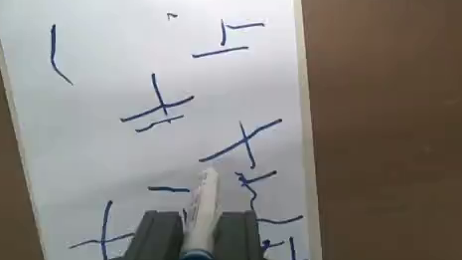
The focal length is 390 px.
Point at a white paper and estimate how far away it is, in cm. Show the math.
Location: (128, 26)
Endpoints: (14, 122), (300, 99)
Apparent size = √((300 - 14)² + (122 - 99)²) = 287 px
Real size ≈ 21.5 cm
Depth = focal length · real size / apparent size = 390 · 21.5 / 287 = 29.2 cm
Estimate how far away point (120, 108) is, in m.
0.286
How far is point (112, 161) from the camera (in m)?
0.293
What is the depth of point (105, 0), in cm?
27.1
